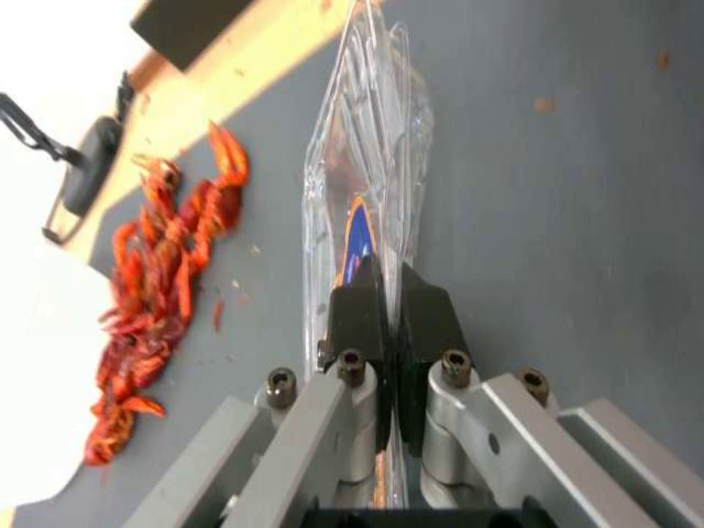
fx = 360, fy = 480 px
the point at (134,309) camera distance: 33.6 centimeters
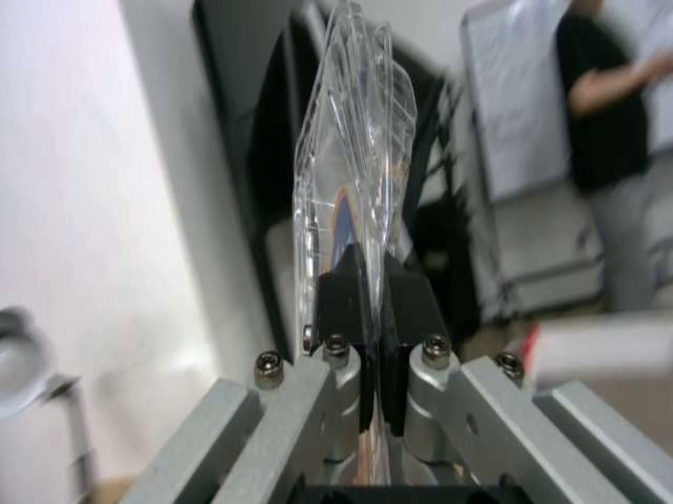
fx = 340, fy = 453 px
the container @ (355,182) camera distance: 14.3 centimeters
